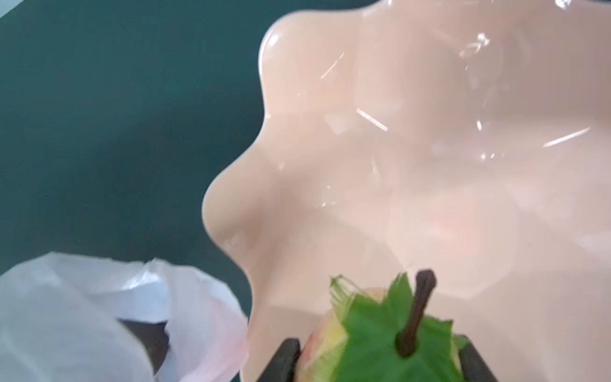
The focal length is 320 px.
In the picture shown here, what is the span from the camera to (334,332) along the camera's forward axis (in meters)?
0.079

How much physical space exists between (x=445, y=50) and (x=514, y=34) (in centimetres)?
3.2

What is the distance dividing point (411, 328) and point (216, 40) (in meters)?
0.265

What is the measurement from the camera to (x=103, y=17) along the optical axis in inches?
13.57

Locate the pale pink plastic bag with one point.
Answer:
(36, 341)

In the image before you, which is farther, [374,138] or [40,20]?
[40,20]

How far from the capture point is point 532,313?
158 millimetres

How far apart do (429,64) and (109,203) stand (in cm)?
33.8

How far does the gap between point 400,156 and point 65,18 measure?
0.387 meters

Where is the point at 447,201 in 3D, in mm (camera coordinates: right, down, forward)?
(87, 6, 179)

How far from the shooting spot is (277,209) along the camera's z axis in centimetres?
20.4

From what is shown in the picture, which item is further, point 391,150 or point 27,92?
point 27,92

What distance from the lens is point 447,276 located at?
0.184 m

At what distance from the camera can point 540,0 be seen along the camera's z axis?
0.112 m

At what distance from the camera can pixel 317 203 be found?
20.9 centimetres

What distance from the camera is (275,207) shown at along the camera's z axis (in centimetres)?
20.3

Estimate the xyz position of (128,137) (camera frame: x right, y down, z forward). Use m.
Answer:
(-0.164, -0.049, 0.339)

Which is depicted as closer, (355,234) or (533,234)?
(533,234)
